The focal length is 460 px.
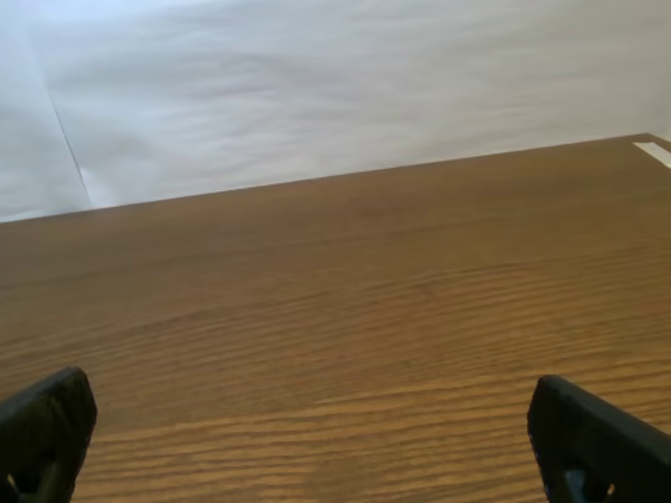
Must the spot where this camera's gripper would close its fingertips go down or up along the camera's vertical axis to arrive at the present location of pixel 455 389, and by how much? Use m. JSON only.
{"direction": "down", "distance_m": 0.063}

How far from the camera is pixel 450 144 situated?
0.65 m

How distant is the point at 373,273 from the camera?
0.44 metres

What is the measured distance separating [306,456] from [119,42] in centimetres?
48.9

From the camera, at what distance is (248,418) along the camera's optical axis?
305 millimetres

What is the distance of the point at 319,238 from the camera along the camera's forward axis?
50.4 centimetres

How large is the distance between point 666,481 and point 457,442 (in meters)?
0.24

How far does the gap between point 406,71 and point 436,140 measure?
0.11 meters

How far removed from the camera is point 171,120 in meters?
0.56

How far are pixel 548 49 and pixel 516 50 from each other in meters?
0.04

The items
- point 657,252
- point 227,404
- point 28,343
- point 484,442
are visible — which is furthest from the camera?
point 657,252

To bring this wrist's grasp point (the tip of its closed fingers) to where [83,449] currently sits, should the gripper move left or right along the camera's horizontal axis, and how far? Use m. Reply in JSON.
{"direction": "left", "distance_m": 0.048}

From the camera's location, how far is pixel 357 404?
0.31 meters

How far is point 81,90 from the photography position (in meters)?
0.53

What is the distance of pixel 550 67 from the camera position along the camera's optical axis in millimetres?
618

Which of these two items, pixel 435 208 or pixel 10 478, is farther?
pixel 435 208

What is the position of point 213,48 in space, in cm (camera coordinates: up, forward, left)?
(23.9, 53.0, 14.4)

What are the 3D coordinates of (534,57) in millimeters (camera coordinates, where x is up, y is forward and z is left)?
(250, 607, -256)

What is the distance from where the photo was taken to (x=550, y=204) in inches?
21.11

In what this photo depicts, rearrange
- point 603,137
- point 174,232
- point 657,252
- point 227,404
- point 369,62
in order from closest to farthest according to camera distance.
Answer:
point 227,404 → point 657,252 → point 174,232 → point 369,62 → point 603,137

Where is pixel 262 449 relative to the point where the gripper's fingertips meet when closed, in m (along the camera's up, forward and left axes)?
(-0.093, 0.185, 0.041)

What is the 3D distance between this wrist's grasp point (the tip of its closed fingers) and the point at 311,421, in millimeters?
217

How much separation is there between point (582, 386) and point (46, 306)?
0.46m

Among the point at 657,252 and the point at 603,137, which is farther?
the point at 603,137

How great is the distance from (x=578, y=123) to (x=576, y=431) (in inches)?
27.26

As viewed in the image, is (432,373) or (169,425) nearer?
(169,425)

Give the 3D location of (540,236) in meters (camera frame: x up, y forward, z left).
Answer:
(0.015, 0.479, -0.208)
